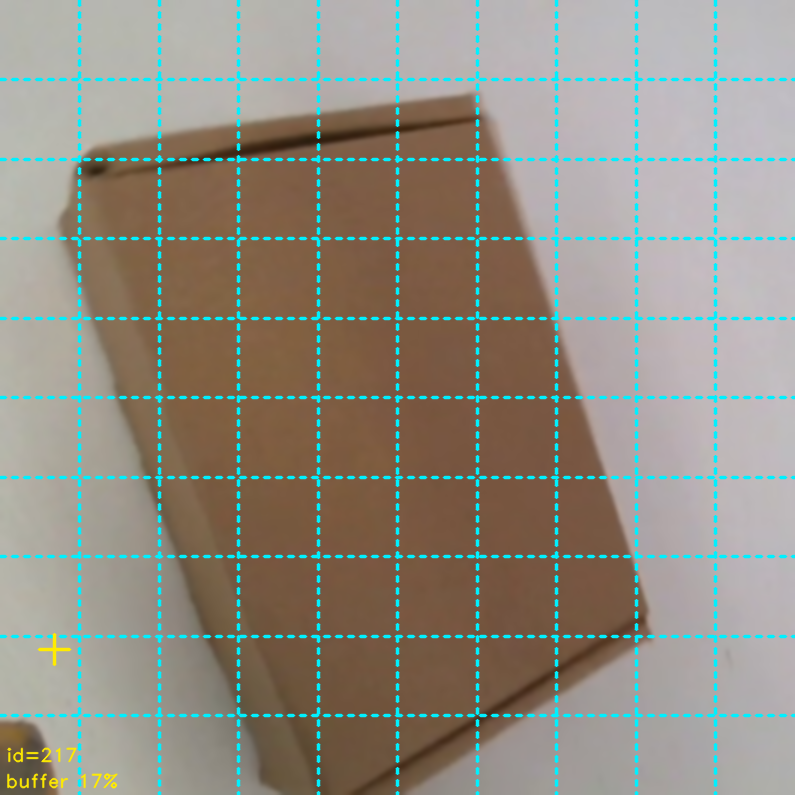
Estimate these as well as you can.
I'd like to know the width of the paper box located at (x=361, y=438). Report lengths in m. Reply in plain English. Roughly 0.11 metres.
